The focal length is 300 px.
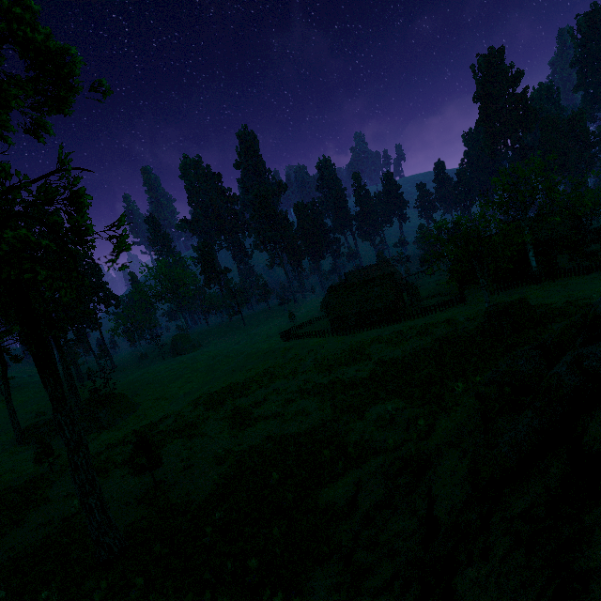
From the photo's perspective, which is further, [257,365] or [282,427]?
[257,365]

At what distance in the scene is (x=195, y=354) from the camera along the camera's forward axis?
67.2 m

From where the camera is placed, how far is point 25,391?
66.0 meters

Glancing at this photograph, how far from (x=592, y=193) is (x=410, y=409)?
76619mm

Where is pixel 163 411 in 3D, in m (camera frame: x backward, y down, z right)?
(-36.22, 13.41, -16.47)

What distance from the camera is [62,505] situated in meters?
20.2

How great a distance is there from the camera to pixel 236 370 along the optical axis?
140ft

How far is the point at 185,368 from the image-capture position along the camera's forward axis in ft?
184

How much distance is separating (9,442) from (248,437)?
1613 inches

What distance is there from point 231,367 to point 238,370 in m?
3.92

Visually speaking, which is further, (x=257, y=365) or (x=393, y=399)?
(x=257, y=365)

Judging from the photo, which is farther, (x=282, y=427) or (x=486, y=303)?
(x=486, y=303)

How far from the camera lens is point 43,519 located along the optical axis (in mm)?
18969

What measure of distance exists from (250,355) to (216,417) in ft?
59.6

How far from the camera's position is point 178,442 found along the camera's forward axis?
980 inches

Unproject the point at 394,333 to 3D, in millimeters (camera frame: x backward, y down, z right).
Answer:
(-37219, 4129, 11689)

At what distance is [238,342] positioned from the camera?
69750mm

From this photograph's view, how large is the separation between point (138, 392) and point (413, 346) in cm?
4222

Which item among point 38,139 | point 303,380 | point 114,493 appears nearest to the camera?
point 38,139

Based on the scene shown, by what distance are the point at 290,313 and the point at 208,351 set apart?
2030cm

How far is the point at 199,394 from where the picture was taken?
3741cm

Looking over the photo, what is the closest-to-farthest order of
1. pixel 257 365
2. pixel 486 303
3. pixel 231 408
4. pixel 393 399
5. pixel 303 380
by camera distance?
pixel 393 399
pixel 486 303
pixel 231 408
pixel 303 380
pixel 257 365

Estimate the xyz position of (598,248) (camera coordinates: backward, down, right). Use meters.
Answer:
(-53.22, -9.23, 52.80)
